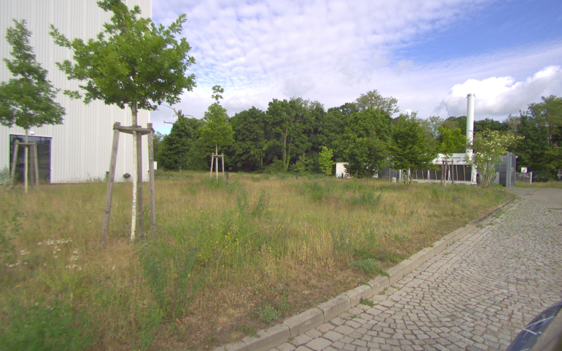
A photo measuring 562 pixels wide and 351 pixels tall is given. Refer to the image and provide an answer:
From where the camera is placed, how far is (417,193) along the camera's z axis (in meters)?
15.0

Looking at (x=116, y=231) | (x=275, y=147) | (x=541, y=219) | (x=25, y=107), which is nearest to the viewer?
(x=116, y=231)

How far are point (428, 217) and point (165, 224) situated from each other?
6805 millimetres

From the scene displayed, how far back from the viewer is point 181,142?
59.9 meters

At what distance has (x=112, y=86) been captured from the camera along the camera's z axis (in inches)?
204

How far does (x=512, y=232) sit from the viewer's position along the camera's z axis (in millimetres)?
7905

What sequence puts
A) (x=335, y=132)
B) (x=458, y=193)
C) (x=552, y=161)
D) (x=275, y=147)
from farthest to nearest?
(x=275, y=147), (x=335, y=132), (x=552, y=161), (x=458, y=193)

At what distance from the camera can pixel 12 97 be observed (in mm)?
10776

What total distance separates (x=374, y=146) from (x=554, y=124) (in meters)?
38.8

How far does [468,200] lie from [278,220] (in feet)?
31.6

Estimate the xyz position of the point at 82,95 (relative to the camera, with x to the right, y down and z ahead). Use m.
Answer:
(-3.62, -1.42, 5.73)

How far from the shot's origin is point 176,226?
6828 millimetres

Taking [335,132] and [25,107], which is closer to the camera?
[25,107]

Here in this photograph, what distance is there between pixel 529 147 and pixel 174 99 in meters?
64.8

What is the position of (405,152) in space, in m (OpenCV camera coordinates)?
(6.95, -1.23, 17.52)

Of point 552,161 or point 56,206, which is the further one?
point 552,161

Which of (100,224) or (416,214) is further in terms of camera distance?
(416,214)

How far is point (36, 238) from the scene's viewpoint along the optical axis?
5.48 meters

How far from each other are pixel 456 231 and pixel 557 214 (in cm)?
700

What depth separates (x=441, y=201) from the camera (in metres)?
12.8

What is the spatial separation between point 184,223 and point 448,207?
8989 millimetres

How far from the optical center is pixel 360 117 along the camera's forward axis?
186ft

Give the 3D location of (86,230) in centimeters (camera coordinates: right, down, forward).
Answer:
(-382, 103, 615)
